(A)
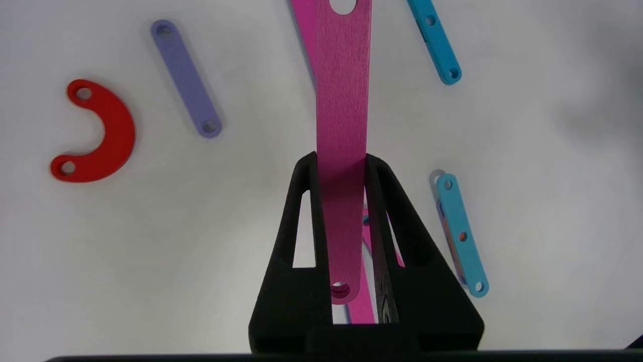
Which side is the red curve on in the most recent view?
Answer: Left
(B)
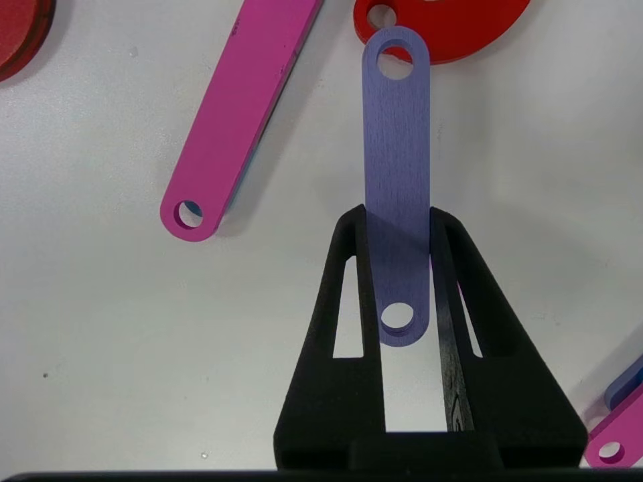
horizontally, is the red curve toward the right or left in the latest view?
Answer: Right
